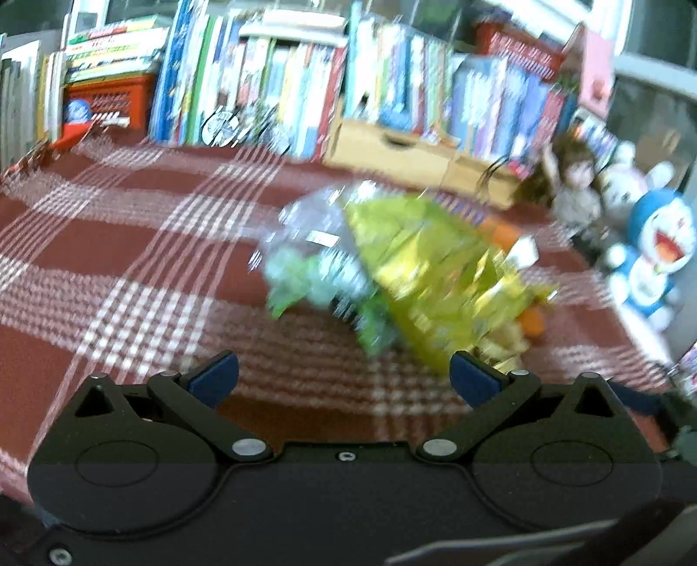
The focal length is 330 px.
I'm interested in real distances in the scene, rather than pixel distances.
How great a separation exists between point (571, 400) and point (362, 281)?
176 millimetres

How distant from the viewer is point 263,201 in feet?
1.219

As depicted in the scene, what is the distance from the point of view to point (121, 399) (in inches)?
2.66

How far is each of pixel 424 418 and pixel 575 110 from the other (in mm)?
745

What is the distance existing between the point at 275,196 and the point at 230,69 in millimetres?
331

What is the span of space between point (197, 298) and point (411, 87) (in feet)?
1.920

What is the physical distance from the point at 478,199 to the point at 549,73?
36.7cm

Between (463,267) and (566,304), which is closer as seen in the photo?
(463,267)

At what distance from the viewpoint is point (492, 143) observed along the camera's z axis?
0.607 metres

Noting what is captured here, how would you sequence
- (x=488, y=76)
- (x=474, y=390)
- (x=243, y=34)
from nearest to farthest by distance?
1. (x=474, y=390)
2. (x=243, y=34)
3. (x=488, y=76)

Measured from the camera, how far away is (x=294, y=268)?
23.6 cm

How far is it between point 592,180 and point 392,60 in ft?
1.556

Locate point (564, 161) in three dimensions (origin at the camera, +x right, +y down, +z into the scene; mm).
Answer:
(428, -221, 507)

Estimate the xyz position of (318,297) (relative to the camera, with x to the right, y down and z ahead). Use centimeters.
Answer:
(-2.1, 1.7, 24.3)

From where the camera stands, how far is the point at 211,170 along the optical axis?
1.357 ft

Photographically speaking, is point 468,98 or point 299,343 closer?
point 299,343

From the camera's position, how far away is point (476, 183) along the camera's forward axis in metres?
0.630

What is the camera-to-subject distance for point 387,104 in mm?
588

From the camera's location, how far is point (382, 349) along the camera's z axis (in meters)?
0.233

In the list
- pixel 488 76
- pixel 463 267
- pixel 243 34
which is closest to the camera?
pixel 463 267

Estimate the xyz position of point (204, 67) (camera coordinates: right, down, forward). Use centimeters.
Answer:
(-26.6, -38.6, 47.5)

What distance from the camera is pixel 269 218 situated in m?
0.341

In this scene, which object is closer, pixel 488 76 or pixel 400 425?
pixel 400 425
